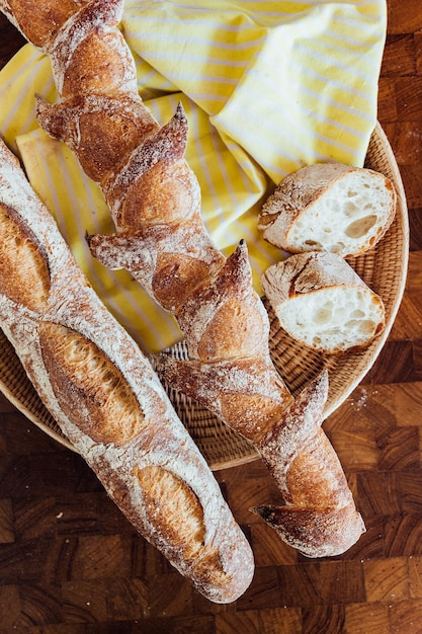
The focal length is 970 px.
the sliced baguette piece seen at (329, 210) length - 9.0 cm
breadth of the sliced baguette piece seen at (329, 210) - 5.9 cm
